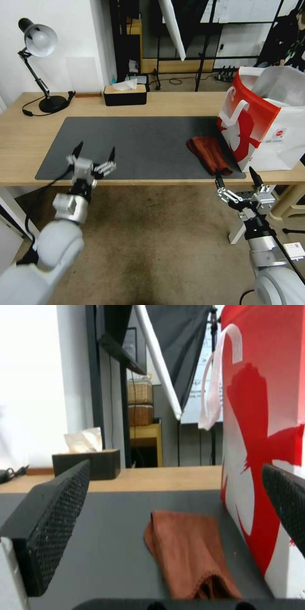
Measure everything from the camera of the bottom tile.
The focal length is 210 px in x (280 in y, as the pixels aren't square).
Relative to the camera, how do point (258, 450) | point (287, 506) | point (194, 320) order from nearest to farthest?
point (287, 506), point (258, 450), point (194, 320)

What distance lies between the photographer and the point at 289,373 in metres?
0.223

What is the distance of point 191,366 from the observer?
957 millimetres

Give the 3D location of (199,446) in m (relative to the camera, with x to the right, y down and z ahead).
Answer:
(0.603, -0.105, 2.609)

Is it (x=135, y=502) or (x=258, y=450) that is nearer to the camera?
(x=258, y=450)

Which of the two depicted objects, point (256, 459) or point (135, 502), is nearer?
point (256, 459)

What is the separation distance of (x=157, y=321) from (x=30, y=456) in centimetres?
81.3

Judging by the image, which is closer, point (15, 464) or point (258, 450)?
point (258, 450)

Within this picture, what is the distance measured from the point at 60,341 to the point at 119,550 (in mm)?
884

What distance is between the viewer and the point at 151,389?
244.4 centimetres

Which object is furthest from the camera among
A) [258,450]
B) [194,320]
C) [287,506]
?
[194,320]

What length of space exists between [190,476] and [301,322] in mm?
551

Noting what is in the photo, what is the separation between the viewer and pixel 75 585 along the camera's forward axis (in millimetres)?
320

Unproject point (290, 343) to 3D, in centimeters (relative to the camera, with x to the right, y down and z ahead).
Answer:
(14.9, -9.2, 21.8)

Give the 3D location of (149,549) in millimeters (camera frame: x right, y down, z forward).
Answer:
(-4, 122, 363)

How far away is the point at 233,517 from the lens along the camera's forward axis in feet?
1.284

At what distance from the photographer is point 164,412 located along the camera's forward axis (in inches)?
103.43

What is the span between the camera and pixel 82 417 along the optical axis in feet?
3.820

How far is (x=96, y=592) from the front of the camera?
302 millimetres

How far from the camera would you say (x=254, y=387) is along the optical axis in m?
0.277

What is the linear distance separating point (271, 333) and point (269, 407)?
0.065 metres

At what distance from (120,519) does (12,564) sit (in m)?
0.439

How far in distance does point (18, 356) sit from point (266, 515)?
1.159 metres
